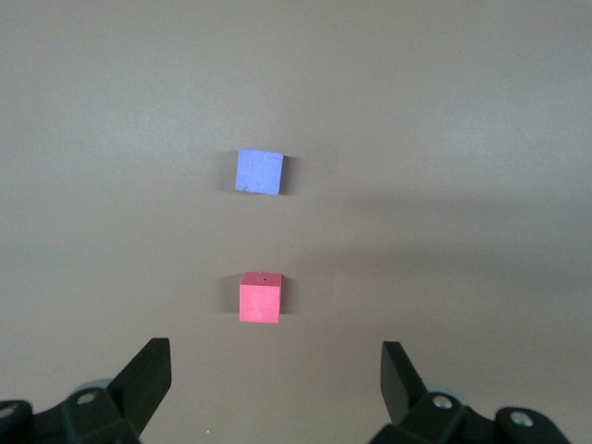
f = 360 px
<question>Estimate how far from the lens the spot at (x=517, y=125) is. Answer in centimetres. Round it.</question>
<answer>about 55 centimetres</answer>
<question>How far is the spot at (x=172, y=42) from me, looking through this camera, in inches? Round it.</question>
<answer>about 21 inches</answer>
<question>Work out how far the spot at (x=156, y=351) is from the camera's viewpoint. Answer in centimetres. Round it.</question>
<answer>about 14 centimetres</answer>
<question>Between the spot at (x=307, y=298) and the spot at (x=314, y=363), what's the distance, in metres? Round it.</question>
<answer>about 0.12 metres</answer>
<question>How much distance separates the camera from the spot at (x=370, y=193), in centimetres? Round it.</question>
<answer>about 57 centimetres</answer>
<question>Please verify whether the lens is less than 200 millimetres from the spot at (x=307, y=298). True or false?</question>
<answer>false</answer>
